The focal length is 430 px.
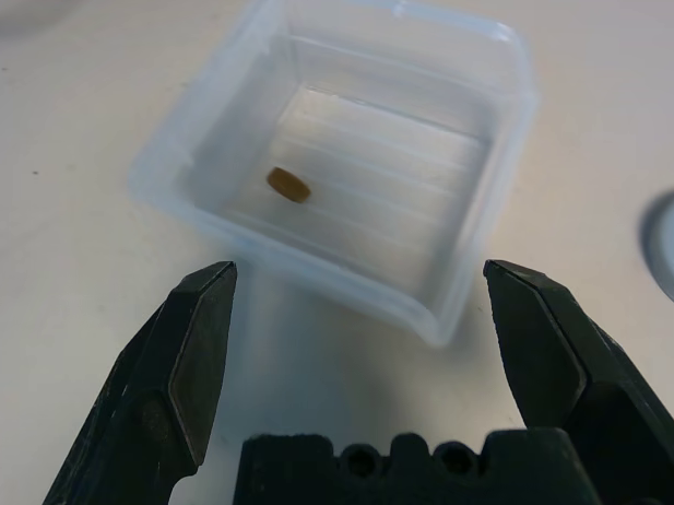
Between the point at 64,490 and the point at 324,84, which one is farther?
the point at 324,84

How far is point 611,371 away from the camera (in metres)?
0.08

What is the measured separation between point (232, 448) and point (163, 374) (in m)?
0.09

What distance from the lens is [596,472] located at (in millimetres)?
79

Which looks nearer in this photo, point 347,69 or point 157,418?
point 157,418

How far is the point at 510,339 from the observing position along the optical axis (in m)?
0.11

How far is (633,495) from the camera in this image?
7.0 cm

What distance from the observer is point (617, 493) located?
7.4 centimetres

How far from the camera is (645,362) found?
5.78 inches

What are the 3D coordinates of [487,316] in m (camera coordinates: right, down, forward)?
(0.055, 0.024, 0.160)

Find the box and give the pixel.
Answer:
(357, 175)

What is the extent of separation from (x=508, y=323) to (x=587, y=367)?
3.3 centimetres

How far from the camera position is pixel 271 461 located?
5.9cm

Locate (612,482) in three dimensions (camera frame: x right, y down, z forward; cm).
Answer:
(4.8, 4.0, 7.5)

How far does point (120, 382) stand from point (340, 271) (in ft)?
0.32

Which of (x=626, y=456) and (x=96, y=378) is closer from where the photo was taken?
(x=626, y=456)

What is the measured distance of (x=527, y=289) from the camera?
0.10m

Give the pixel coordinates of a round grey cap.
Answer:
(671, 238)
